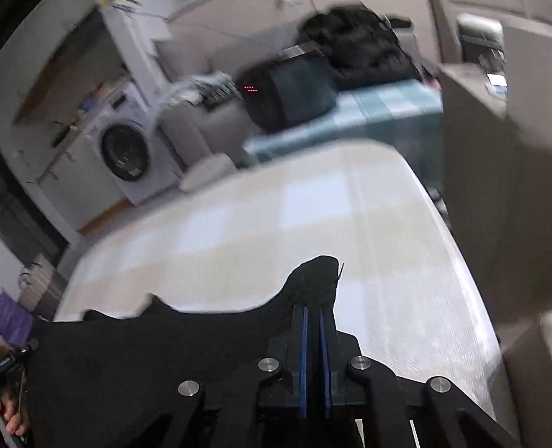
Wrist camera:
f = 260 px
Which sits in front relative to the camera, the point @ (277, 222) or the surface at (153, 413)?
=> the surface at (153, 413)
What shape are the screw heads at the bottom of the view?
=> Round
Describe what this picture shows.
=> A gripper is at a piece of black fabric on a pale tabletop, with a washing machine and dark items in the background.
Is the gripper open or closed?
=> The gripper is closed.
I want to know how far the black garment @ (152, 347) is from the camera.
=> 19.6 cm
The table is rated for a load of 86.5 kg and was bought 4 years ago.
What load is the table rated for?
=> 86.5 kg
